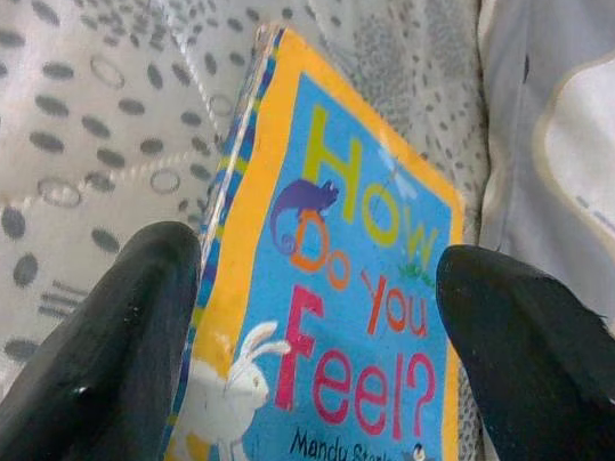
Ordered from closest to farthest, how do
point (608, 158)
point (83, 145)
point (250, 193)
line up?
point (83, 145)
point (250, 193)
point (608, 158)

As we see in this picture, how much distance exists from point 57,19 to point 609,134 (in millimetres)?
289

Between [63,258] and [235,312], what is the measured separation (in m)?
0.052

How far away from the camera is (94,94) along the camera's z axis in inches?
5.35

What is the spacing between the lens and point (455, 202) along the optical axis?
268 mm

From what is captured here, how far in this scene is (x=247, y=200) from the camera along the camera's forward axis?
158mm

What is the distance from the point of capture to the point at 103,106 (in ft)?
0.450

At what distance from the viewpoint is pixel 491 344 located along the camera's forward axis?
8.1 centimetres

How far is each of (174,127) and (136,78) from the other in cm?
1.9

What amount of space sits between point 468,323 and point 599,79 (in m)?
0.274

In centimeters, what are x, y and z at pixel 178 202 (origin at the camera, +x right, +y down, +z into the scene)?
(-4.1, -0.9, 14.5)

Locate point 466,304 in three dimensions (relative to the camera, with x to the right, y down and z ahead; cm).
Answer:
(3.1, 1.4, 9.2)

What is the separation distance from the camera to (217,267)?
144 mm

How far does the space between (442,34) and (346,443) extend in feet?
0.867

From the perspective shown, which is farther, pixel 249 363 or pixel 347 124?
pixel 347 124

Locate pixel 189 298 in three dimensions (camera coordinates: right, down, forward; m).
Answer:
(-0.025, 0.014, 0.099)

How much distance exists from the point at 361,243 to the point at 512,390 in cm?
12.4

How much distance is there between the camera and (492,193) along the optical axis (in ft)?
1.014

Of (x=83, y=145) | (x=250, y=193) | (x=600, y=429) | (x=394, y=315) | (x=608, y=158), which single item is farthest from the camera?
(x=608, y=158)

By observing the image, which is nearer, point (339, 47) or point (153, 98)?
point (153, 98)

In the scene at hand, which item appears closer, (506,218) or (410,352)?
(410,352)

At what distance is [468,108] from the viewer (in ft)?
1.036

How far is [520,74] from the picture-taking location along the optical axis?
351 mm
